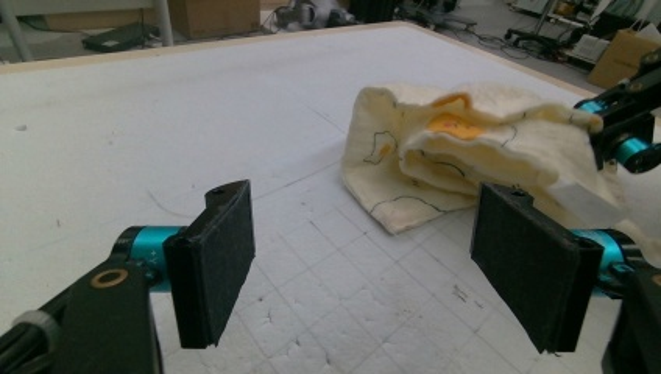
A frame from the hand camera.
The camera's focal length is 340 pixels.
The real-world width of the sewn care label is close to 0.013 m.
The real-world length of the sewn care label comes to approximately 0.035 m.
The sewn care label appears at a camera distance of 0.161 m.
